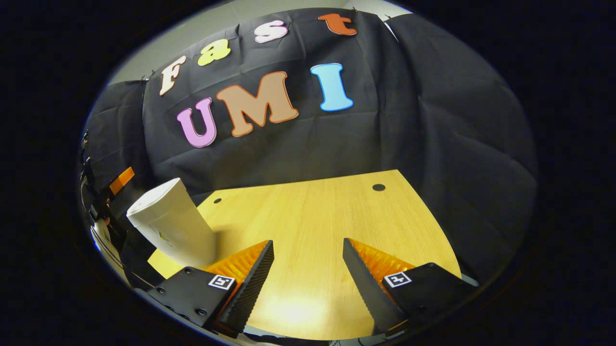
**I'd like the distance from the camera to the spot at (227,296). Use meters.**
0.057

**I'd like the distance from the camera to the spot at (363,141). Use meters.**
0.770

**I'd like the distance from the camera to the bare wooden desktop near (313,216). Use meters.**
0.553

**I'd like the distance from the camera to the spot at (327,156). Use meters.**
0.821

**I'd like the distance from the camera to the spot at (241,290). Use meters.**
0.069

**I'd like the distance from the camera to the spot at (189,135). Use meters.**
0.680

